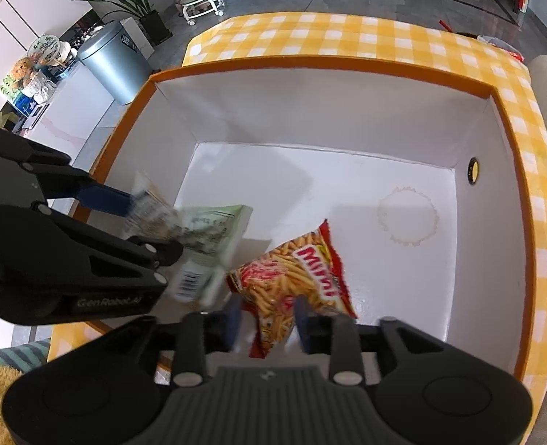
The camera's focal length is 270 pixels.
So how far is the green bag at 207,238 from point 485,329?
~20.0 cm
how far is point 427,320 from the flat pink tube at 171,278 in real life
There isn't a flat pink tube in this view.
